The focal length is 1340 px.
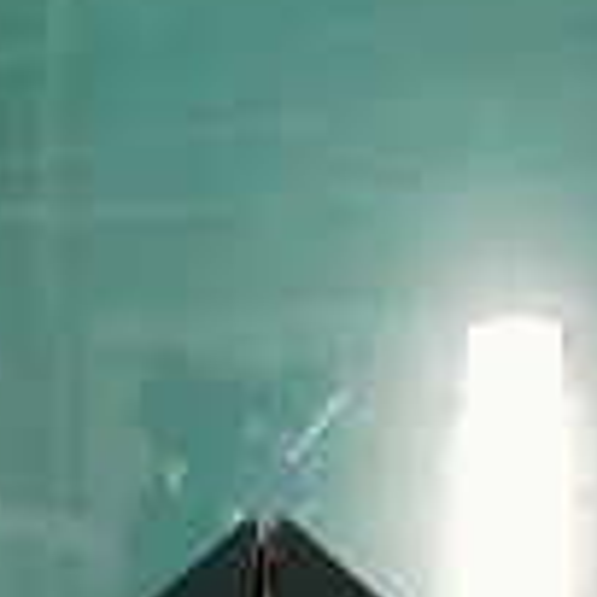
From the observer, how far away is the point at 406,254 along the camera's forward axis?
41.5cm

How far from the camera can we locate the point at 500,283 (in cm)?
40.0

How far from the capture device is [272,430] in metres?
0.435

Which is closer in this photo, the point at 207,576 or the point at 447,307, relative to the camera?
the point at 207,576

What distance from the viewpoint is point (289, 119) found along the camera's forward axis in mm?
439

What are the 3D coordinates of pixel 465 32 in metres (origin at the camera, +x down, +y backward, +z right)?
(-0.080, -0.411, 0.049)

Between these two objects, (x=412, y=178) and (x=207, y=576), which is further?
(x=412, y=178)

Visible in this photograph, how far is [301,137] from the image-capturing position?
0.436 m

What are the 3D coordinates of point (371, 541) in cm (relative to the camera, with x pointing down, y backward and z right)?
(7.5, -41.5, 2.3)

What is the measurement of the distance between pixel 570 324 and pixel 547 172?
0.146 feet

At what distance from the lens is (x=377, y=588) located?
1.356 ft

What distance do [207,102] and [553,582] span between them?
19.2 centimetres

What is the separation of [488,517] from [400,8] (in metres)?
0.158

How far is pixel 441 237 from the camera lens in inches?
16.13

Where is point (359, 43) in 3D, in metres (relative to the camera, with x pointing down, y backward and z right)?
(-0.080, -0.428, 0.019)

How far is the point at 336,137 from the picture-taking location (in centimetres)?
43.0

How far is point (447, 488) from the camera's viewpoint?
0.404m

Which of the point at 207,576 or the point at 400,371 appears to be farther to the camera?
the point at 400,371

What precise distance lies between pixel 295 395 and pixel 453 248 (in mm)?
70

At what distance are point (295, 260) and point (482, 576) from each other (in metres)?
0.115

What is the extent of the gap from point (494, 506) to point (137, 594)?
0.133 metres
